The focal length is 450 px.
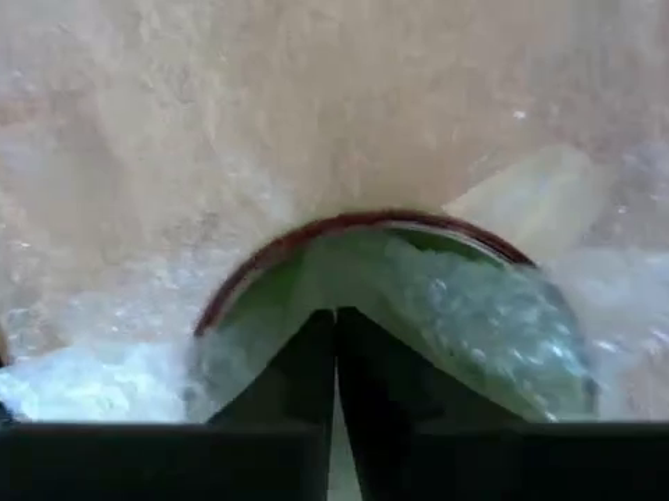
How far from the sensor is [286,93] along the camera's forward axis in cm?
18.8

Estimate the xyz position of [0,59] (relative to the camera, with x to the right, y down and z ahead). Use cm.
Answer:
(-14.9, -8.6, 18.8)

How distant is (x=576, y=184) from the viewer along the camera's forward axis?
0.19 metres

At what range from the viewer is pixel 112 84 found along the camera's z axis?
189 mm

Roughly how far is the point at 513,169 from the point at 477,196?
18 millimetres

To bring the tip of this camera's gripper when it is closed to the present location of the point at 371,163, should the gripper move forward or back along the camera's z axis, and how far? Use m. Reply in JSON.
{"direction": "forward", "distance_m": 0.083}

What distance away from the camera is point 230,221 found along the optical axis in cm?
19.9

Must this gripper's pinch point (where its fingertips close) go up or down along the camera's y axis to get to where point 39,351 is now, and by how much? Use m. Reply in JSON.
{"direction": "down", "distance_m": 0.032}

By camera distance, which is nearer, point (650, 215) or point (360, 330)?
point (360, 330)

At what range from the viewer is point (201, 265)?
0.668 ft

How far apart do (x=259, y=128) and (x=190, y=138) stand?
1.22 inches

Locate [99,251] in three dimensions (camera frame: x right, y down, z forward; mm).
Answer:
(-111, 0, 204)

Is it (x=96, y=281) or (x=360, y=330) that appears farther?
(x=96, y=281)

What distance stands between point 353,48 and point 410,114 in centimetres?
3.5

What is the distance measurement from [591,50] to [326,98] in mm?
103

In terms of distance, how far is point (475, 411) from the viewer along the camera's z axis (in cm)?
6.2

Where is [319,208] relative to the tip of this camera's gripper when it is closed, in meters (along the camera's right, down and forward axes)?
(-0.008, -0.037, 0.087)

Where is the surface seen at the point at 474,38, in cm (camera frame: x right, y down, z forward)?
(5.4, -8.3, 18.2)

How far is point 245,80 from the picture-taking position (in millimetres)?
187

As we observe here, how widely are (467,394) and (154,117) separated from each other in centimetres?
17.7

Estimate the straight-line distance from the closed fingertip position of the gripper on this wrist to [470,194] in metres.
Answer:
0.11

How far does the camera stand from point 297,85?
0.19 meters

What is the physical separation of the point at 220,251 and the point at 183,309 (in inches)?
1.35

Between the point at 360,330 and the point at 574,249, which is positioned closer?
the point at 360,330

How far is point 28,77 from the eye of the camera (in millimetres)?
189
